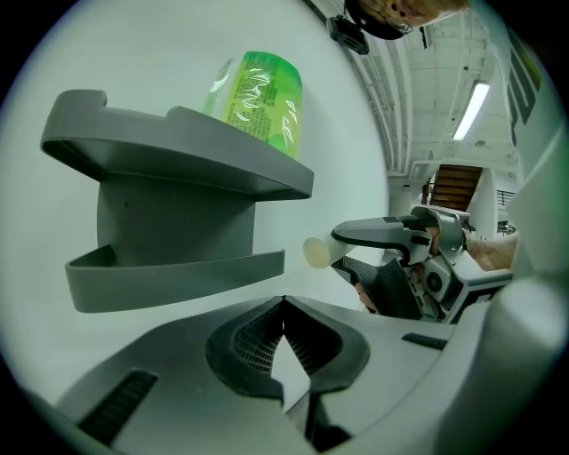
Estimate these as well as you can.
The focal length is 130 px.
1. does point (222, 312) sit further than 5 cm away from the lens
Yes
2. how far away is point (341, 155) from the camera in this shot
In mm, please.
367 mm
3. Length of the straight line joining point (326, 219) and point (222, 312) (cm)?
31.0 cm
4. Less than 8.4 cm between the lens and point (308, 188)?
No
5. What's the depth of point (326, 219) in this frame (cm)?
33.5 cm
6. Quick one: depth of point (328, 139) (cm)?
29.7 cm
